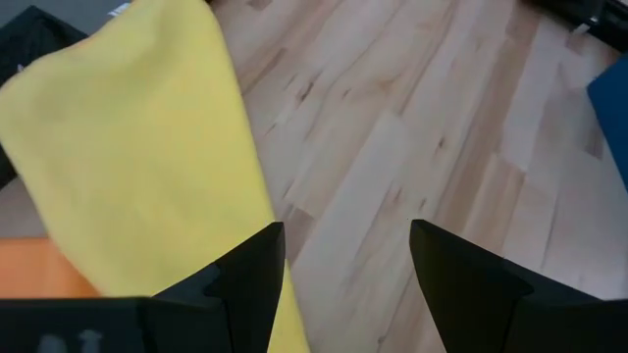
[request] How far away from the viewer does the surface at [465, 19] sit? [centimetres]
[reply] roughly 43.7 cm
[request] Distance of the surface at [310, 243] from the lens? [centimetres]
[reply] roughly 28.5 cm
[request] The surface at [156, 19] further away than the surface at [267, 35]? Write 1 for yes and 0 for no.
[reply] 0
